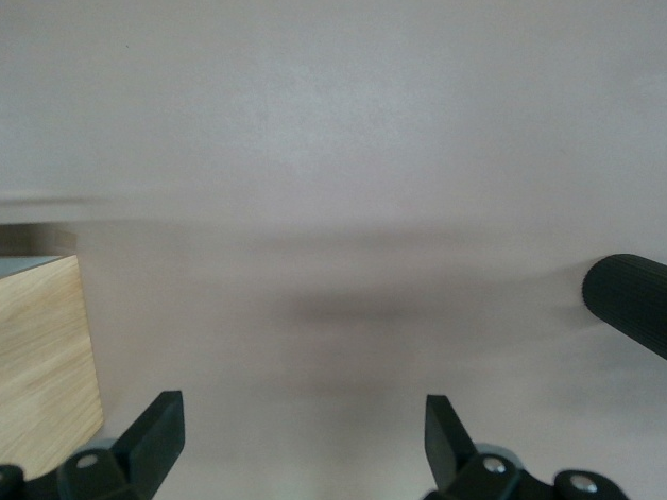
Length of the straight line joining the point at (537, 437) and the point at (177, 35), in meters? Tell me briefly.
Best guess: 0.722 m.
The point at (270, 119) to the point at (315, 365), how far, in meters? Tell me briefly.
Around 0.332 m, point to point.
Would you say the point at (537, 437) lies more than 0.4 m from where the camera is?
Yes.
